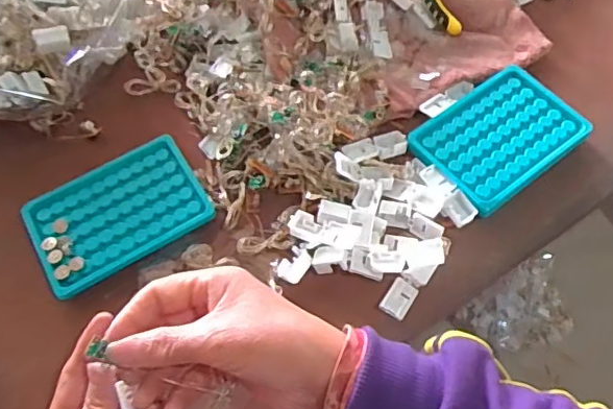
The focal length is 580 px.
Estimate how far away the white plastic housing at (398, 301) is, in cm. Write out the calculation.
Opposite edges: (409, 281), (388, 315)
Physical span: about 3.0 cm
Span in pixels = sqrt((409 - 388)^2 + (315 - 281)^2) = 40 px
Distance = focal length * physical span / span in pixels = 580 * 3.0 / 40 = 43.5 cm
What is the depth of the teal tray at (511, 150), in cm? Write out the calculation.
Opposite edges: (407, 142), (592, 126)
Physical span: about 15.9 cm
Span in pixels = sqrt((592 - 407)^2 + (142 - 126)^2) = 186 px
Distance = focal length * physical span / span in pixels = 580 * 15.9 / 186 = 49.6 cm
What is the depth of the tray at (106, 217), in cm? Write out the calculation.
Opposite edges: (37, 256), (197, 177)
Physical span: about 14.5 cm
Span in pixels = sqrt((197 - 37)^2 + (256 - 177)^2) = 178 px
Distance = focal length * physical span / span in pixels = 580 * 14.5 / 178 = 47.2 cm
